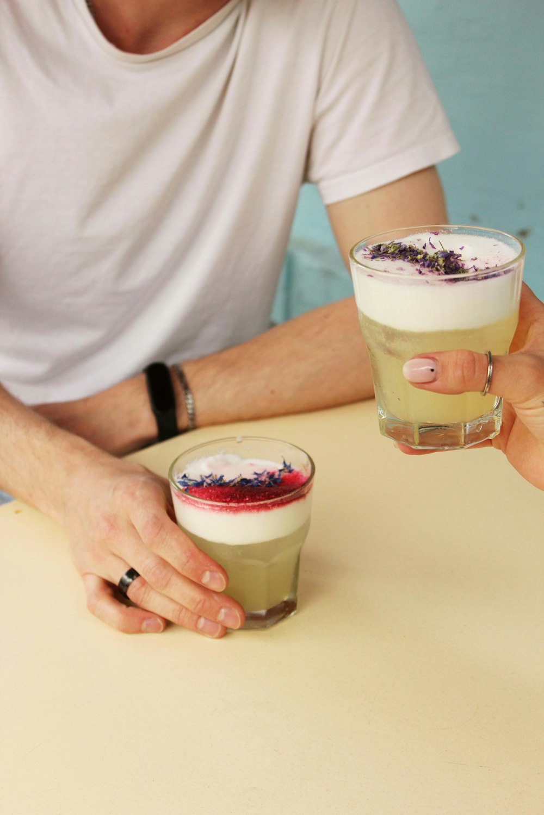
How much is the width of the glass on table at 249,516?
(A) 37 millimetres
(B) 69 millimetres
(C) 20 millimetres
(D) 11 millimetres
B
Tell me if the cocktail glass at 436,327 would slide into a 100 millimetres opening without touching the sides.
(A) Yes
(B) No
A
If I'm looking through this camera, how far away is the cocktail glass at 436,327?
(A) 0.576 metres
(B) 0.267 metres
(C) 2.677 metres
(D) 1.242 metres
A
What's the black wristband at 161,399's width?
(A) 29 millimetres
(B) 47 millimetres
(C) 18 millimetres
C
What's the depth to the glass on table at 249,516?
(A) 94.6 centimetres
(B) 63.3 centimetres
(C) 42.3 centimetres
B
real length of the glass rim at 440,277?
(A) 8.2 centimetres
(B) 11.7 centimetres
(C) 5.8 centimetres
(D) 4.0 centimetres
A
